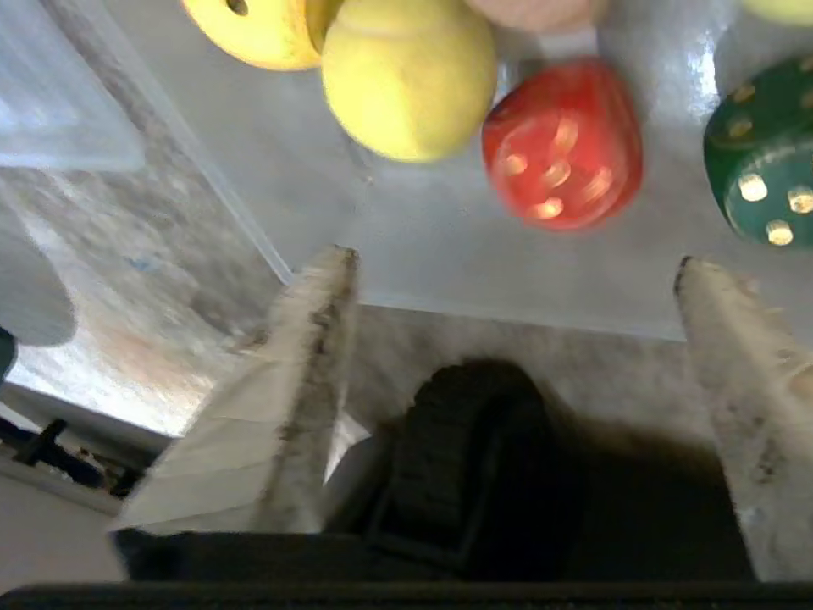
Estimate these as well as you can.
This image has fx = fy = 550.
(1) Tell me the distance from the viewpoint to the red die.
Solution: Approximately 185 mm.
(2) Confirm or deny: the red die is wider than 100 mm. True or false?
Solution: False.
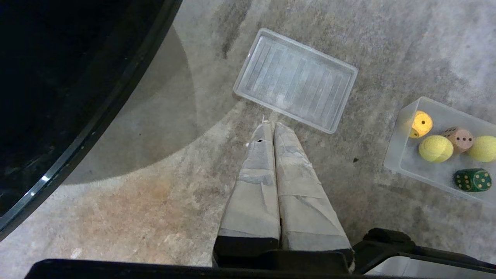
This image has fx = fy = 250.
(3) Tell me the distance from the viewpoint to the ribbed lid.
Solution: Approximately 634 mm.
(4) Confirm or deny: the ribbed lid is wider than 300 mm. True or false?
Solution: False.
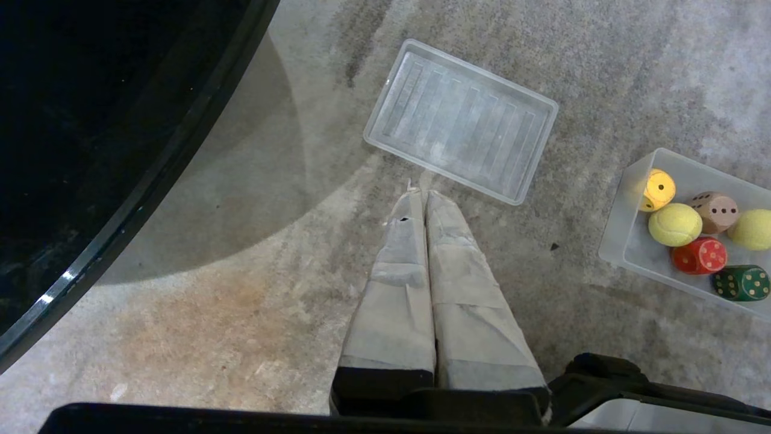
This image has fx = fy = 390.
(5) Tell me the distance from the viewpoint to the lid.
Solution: Approximately 628 mm.
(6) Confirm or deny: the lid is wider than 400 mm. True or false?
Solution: False.
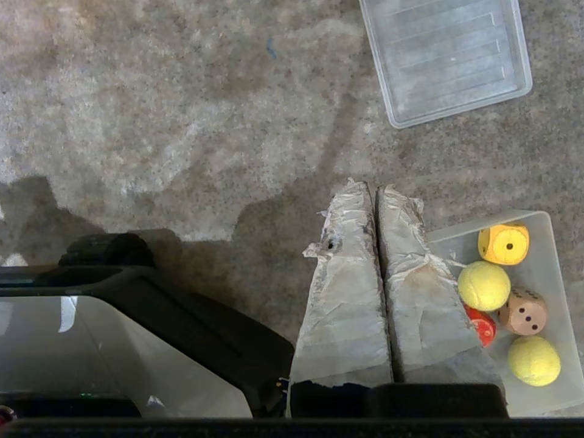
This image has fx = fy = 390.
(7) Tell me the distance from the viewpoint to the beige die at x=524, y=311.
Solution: Approximately 510 mm.
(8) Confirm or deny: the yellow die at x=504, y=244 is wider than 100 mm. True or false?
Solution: False.
